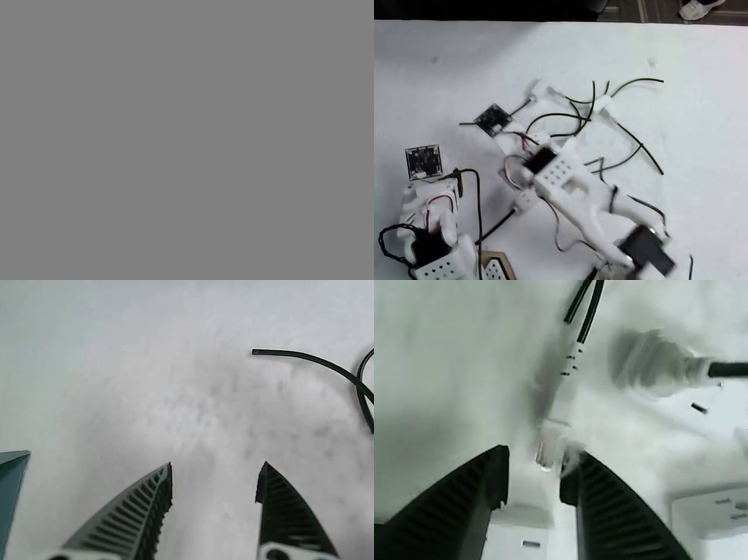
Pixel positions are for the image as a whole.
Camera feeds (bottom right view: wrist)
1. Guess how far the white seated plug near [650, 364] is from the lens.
14.6 cm
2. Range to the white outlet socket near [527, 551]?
15.6 cm
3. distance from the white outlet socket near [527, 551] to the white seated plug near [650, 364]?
8.7 cm
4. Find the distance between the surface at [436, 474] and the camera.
16.7 cm
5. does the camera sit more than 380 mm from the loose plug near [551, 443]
no
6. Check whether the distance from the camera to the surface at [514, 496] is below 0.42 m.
yes
